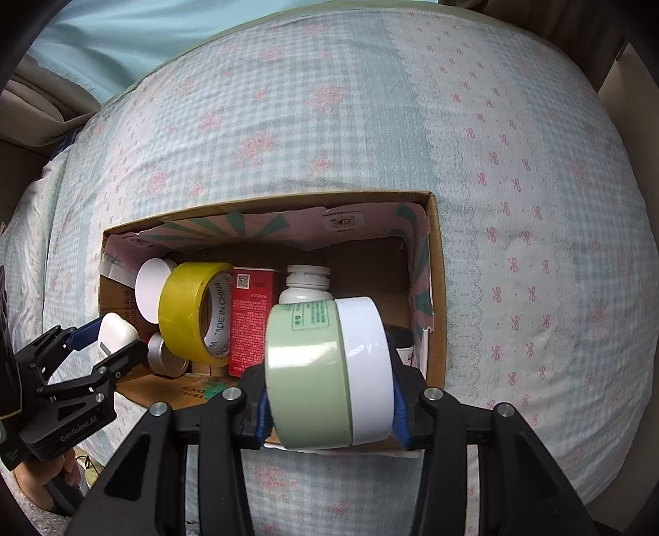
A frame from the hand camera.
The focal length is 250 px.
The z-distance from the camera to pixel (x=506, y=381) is 19.8 centimetres.
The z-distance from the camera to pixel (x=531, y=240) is 20.1 centimetres.
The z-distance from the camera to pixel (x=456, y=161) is 21.9 centimetres.
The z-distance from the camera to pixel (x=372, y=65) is 24.0 centimetres.
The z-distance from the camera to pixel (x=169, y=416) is 6.1 centimetres.
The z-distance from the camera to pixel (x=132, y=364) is 13.8 centimetres.
